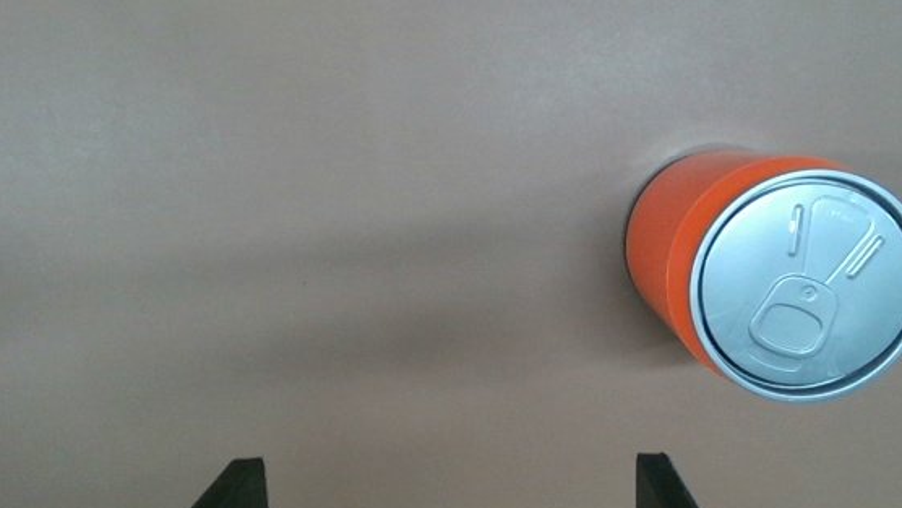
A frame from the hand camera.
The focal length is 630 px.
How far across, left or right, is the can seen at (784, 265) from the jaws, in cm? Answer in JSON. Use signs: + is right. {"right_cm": 21.5}
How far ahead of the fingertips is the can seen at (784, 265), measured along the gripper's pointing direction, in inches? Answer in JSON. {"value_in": 10.6}
